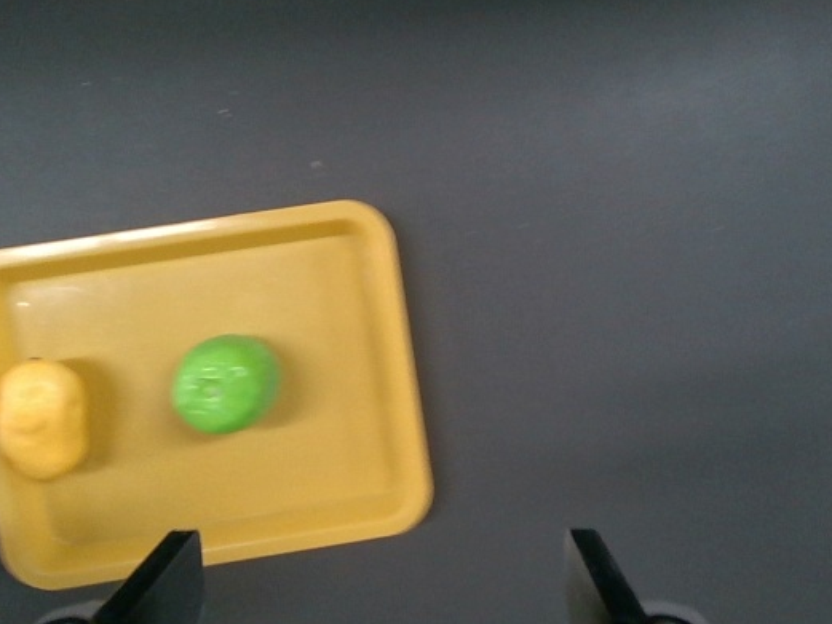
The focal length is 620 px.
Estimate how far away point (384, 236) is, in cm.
47.6
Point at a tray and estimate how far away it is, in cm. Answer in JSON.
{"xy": [332, 471], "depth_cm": 50.6}
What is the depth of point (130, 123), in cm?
46.8
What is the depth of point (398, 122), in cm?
48.4
